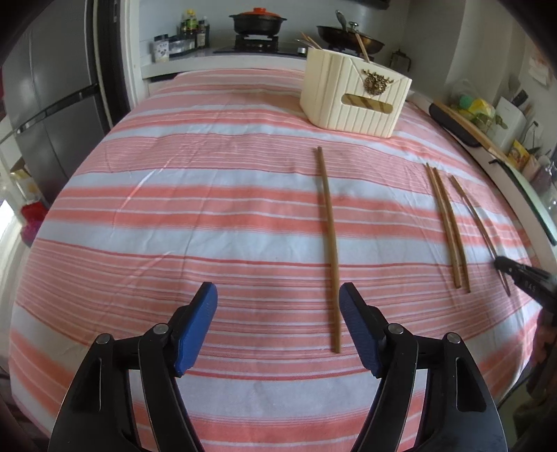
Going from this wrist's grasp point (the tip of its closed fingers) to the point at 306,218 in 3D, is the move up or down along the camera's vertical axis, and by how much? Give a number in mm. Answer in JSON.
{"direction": "up", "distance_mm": 45}

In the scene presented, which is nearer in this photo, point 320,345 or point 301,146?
point 320,345

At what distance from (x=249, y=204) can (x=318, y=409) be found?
16.8 centimetres

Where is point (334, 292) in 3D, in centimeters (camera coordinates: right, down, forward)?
(4.1, 4.4, 14.6)

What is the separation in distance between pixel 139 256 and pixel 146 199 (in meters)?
0.066

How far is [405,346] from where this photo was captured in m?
0.060

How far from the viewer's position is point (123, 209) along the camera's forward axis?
0.170 metres

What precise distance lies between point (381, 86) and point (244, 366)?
0.372 metres

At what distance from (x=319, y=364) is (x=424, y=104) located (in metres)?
0.875

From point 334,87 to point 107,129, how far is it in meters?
0.837

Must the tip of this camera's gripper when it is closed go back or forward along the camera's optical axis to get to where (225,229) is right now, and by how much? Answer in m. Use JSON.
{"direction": "forward", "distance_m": 0.039}

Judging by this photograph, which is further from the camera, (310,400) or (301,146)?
(301,146)

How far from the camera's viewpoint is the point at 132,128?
26.7 centimetres

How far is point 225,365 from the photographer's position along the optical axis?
0.352 feet

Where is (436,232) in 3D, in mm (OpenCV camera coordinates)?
(183, 2, 197)

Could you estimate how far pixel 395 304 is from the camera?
143 millimetres

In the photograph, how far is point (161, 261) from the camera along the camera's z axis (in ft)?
0.475

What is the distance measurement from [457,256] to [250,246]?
227 mm

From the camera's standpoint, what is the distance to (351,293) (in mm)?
99

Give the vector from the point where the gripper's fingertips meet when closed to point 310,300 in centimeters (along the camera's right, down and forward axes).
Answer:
(2.3, 1.3, 1.0)

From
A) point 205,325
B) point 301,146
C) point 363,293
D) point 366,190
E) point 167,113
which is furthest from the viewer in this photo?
point 167,113

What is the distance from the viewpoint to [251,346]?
0.384ft

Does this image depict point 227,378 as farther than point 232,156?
No

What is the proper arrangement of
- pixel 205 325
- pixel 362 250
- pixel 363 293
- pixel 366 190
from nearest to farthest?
pixel 205 325 → pixel 363 293 → pixel 362 250 → pixel 366 190

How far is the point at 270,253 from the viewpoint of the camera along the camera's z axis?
16.1 centimetres

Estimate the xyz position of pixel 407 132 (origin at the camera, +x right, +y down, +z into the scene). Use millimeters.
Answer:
(278, -209, 361)

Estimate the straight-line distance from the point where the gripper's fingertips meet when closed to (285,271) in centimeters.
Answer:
2.4
